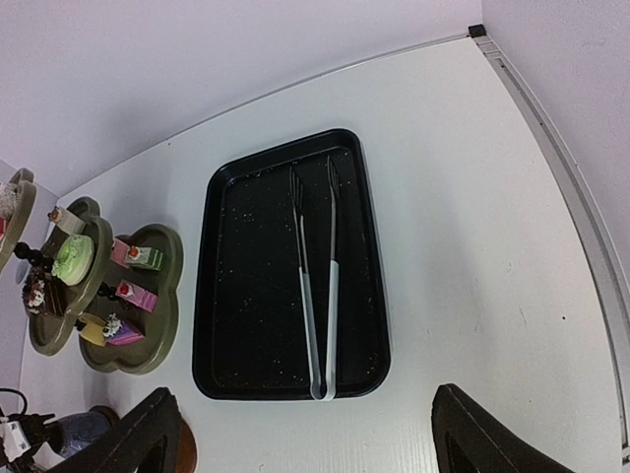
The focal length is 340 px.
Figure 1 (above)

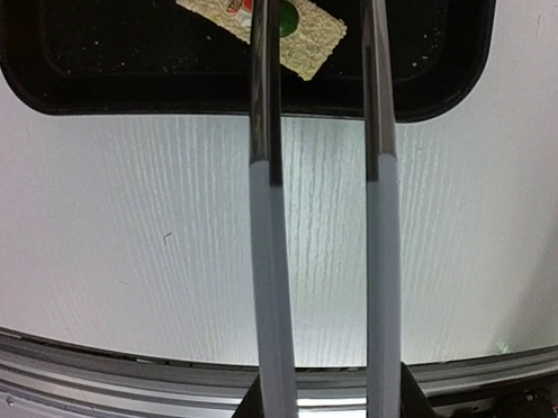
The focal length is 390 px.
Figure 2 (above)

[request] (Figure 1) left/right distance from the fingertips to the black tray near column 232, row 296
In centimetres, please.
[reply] It's 9.7cm left.
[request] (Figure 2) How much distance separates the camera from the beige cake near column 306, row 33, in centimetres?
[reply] Depth: 13.8cm.
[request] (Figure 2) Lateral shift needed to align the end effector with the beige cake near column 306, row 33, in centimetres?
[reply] Looks like 1.0cm left.
